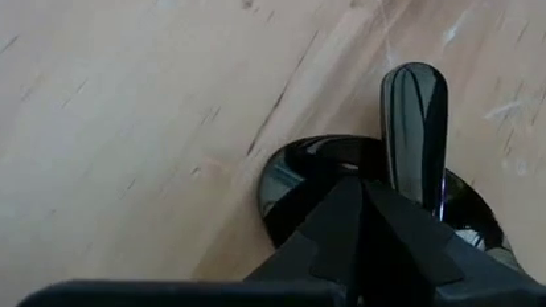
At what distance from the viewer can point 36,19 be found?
111 millimetres

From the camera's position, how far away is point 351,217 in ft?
0.266

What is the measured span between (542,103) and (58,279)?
14.9cm

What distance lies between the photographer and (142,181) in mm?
109

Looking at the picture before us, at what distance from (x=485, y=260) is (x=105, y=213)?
0.084 meters

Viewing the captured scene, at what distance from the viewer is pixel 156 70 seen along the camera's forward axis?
0.114m

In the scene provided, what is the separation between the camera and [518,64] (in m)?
0.136

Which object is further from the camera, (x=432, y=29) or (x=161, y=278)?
(x=432, y=29)

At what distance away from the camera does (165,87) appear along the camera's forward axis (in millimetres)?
114

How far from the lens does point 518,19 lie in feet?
0.458

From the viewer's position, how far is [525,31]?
0.139 m

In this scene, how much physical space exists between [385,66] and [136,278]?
8.8 cm

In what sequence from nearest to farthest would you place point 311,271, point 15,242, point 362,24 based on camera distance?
point 311,271
point 15,242
point 362,24

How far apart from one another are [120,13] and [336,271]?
0.090 meters

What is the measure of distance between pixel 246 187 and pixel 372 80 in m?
0.049

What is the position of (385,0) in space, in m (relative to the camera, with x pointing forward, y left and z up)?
(0.130, -0.036, 0.048)

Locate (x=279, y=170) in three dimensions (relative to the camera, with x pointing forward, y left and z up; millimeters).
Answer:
(110, -2, -4)

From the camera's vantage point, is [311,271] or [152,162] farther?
[152,162]

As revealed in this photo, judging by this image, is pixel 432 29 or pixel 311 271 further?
pixel 432 29

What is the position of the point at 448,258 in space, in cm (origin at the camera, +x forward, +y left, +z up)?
(6.4, -2.7, -1.6)

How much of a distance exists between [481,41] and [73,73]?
0.123 meters

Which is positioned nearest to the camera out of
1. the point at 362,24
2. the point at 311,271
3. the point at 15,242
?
the point at 311,271

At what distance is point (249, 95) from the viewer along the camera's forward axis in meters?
0.117
